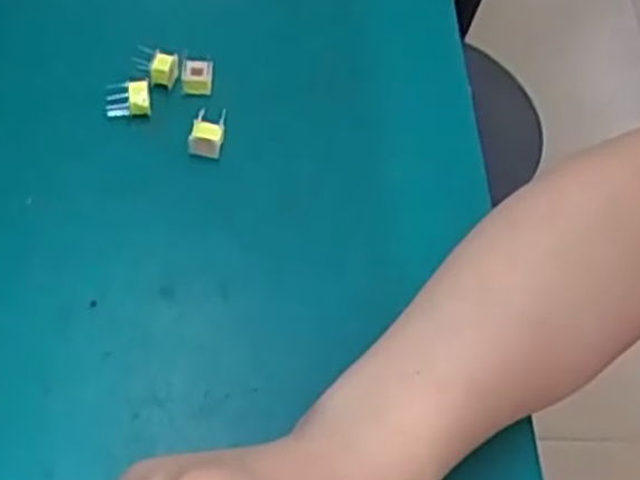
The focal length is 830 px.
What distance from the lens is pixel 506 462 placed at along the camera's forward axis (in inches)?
13.30

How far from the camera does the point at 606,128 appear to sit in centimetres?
169.0

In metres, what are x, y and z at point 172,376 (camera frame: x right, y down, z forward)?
(-0.066, 0.060, 0.359)

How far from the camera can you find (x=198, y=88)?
1.466 ft

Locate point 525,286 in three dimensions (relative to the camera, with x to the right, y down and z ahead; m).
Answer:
(0.078, 0.019, 0.341)

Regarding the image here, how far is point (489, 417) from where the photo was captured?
1.032 feet

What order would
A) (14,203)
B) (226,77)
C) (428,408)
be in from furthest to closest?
(226,77) → (14,203) → (428,408)

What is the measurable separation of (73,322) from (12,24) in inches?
7.57

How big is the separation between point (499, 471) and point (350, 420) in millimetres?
83

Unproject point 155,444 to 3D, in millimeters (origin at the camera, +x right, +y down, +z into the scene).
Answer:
(-70, 87, 342)

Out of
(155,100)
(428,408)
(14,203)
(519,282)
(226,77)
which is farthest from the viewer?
(226,77)

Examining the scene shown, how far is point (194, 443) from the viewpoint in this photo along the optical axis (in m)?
0.348

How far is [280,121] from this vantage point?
2.210 ft

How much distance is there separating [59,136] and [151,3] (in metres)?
0.178

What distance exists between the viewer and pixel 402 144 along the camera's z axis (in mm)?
702

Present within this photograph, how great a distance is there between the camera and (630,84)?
64.12 inches

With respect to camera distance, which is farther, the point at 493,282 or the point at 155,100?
the point at 155,100

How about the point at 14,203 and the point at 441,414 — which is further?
the point at 14,203

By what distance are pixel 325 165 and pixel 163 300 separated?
34.7 centimetres

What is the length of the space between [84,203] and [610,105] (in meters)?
1.441

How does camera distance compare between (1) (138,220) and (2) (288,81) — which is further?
(2) (288,81)

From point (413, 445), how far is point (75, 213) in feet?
0.691

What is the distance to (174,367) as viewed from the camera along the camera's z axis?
1.189 ft
